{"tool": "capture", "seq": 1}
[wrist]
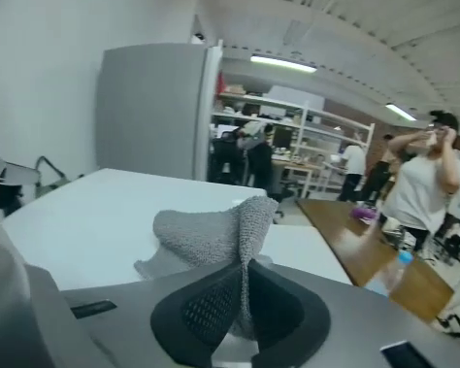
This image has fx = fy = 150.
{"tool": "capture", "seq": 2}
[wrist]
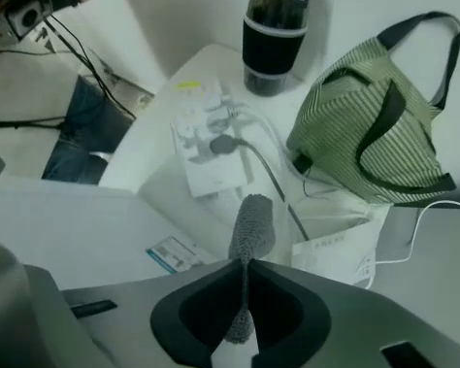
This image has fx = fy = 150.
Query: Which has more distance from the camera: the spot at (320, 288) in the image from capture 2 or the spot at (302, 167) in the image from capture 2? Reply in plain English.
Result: Between the spot at (302, 167) in the image from capture 2 and the spot at (320, 288) in the image from capture 2, the object deeper in the scene is the spot at (302, 167) in the image from capture 2.
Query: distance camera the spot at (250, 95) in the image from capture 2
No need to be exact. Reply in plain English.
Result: The z-distance from the camera to the spot at (250, 95) in the image from capture 2 is 0.3 m.
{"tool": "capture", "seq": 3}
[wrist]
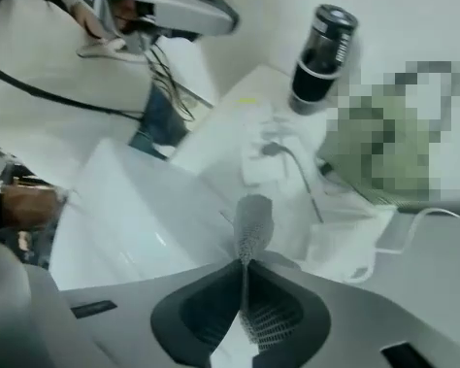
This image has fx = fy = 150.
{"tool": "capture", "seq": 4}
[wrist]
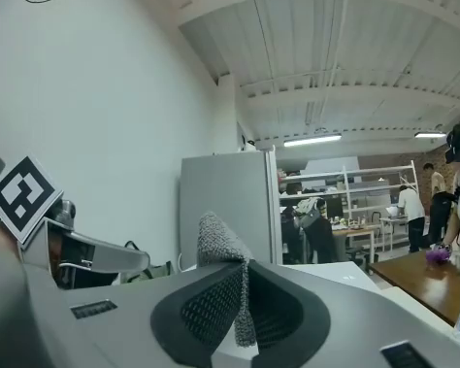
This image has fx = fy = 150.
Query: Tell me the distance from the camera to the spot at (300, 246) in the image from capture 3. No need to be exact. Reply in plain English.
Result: Looking through the camera, the spot at (300, 246) in the image from capture 3 is about 0.3 m away.
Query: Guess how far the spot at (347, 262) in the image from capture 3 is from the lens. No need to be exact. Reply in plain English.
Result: The range from the camera to the spot at (347, 262) in the image from capture 3 is 0.3 m.
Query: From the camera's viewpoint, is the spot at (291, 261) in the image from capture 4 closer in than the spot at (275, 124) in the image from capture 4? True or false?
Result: true
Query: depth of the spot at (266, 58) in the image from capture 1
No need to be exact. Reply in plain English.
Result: The z-distance from the camera to the spot at (266, 58) in the image from capture 1 is 2.2 m.
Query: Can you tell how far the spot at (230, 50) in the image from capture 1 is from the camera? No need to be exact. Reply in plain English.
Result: The spot at (230, 50) in the image from capture 1 lies at roughly 2.8 m from the camera.
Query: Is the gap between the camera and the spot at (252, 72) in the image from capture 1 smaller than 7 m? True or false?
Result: true
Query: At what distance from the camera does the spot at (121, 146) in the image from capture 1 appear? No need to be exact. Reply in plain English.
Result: The estimated depth of the spot at (121, 146) in the image from capture 1 from the camera is 0.7 m.
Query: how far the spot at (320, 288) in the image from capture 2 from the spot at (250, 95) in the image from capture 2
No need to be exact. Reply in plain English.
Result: The 3D distance between the spot at (320, 288) in the image from capture 2 and the spot at (250, 95) in the image from capture 2 comes to 0.3 m.
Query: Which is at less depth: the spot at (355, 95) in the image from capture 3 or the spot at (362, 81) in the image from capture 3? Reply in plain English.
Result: Comparing how far the spot at (355, 95) in the image from capture 3 and the spot at (362, 81) in the image from capture 3 are from the camera, the nearer is the spot at (362, 81) in the image from capture 3.
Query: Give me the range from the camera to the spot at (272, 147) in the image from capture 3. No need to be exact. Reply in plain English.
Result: The distance from the camera to the spot at (272, 147) in the image from capture 3 comes out to 0.3 m.
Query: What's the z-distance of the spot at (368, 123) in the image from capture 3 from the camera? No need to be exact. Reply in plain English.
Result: In camera coordinates, the spot at (368, 123) in the image from capture 3 has a depth of 0.2 m.
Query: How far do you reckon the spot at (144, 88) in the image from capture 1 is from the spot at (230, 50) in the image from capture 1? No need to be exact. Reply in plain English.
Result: distance from the spot at (144, 88) in the image from capture 1 to the spot at (230, 50) in the image from capture 1 is roughly 3.5 m
